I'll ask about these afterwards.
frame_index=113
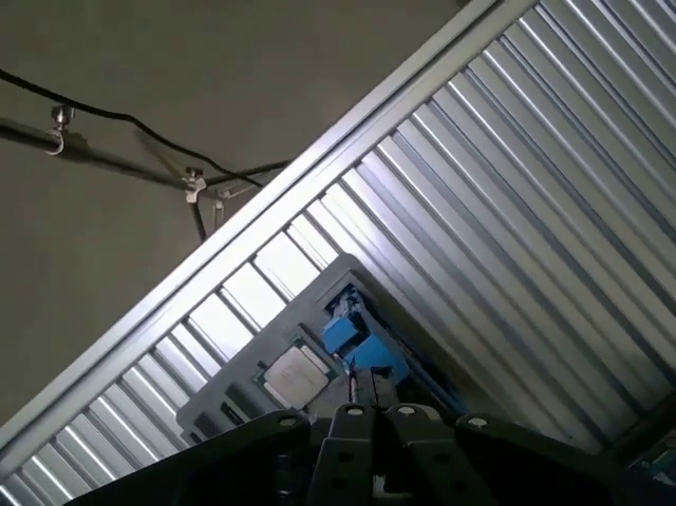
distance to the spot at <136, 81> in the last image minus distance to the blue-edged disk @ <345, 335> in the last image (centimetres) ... 94.3
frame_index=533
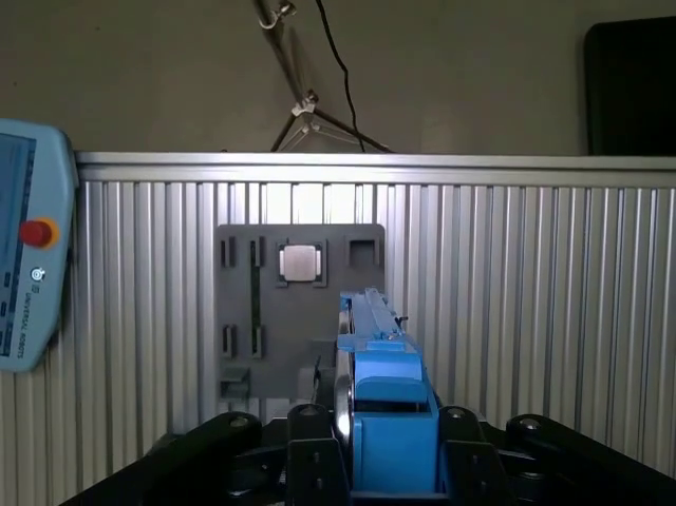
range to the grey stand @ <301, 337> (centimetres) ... 51.2
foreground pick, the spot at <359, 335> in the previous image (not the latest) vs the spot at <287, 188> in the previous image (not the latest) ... spot at <359, 335> in the previous image (not the latest)
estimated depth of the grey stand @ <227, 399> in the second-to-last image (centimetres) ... 32.6
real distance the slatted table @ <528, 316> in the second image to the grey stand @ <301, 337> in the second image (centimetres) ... 27.9
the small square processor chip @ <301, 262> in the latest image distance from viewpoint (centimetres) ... 49.3
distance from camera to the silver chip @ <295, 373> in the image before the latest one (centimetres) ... 33.3
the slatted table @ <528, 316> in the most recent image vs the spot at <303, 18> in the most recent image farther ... spot at <303, 18> in the most recent image
